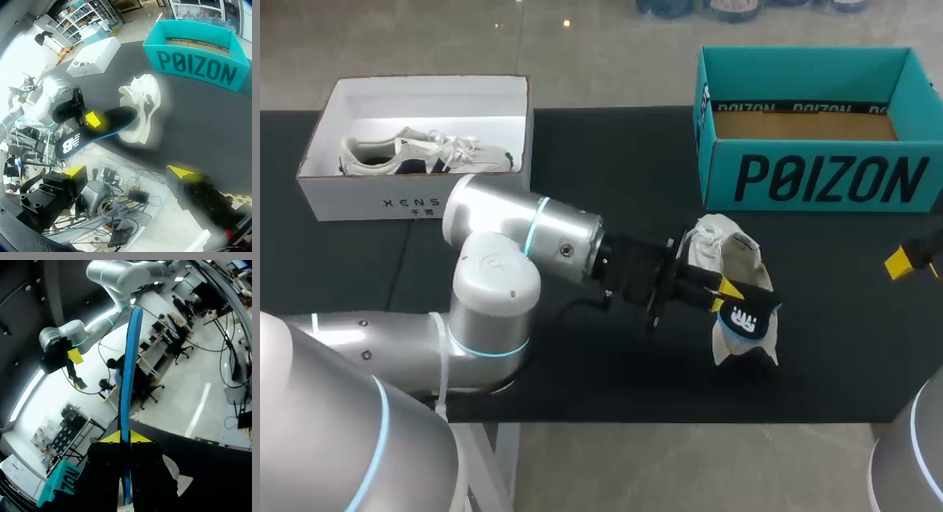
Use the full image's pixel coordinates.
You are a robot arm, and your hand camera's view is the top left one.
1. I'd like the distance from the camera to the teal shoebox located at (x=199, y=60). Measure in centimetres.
Roughly 26.7 centimetres
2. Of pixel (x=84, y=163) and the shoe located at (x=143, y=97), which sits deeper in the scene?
Pixel (x=84, y=163)
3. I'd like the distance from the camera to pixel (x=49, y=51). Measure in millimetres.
Roughly 2956 millimetres
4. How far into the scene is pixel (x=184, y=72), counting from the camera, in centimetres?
Roughly 36.5 centimetres
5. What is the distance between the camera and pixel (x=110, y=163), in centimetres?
Roughly 119.6 centimetres
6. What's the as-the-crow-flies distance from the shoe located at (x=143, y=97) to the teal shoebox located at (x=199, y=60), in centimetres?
Roughly 25.0 centimetres
